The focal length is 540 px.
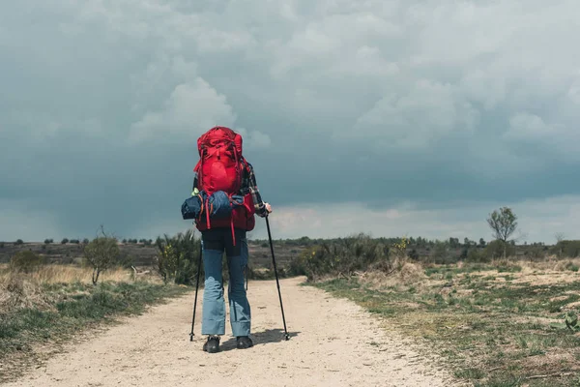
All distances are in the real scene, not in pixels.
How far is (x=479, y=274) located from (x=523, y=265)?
5.82 m

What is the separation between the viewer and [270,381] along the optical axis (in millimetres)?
5254

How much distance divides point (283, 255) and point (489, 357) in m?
59.7

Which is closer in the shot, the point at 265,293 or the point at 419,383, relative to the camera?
the point at 419,383

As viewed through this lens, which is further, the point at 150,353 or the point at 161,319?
the point at 161,319

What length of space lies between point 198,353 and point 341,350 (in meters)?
1.79

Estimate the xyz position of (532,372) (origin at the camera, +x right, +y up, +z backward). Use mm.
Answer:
(2073, -1527, -4656)

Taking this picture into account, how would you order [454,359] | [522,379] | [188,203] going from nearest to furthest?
1. [522,379]
2. [454,359]
3. [188,203]

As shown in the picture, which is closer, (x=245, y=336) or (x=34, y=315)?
(x=245, y=336)

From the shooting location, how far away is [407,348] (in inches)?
250

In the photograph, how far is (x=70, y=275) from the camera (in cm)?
1700

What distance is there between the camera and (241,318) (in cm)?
705

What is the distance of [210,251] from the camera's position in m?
7.02

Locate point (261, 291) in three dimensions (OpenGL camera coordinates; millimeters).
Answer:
(-1091, -3754, -20812)

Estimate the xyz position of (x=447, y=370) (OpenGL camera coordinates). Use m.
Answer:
(1.50, -1.68, -5.18)

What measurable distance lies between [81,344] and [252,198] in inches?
130

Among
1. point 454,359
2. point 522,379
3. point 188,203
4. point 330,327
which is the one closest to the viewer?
point 522,379

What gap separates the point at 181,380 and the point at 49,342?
10.5ft

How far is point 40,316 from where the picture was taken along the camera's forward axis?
8922 mm

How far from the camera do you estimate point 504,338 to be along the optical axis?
6.21 metres

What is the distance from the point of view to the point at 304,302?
1387 centimetres

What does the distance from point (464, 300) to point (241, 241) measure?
23.0 feet

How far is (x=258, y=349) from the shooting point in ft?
22.7
